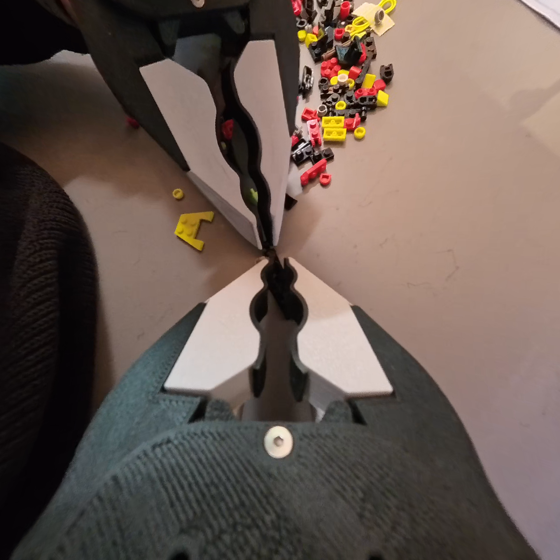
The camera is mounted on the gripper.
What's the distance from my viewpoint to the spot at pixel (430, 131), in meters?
0.17
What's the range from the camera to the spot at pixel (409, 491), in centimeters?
4
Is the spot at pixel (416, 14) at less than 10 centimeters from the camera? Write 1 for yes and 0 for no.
0
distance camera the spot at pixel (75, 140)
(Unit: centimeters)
21
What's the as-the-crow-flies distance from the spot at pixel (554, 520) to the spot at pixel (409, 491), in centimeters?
17
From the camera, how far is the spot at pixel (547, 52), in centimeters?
17
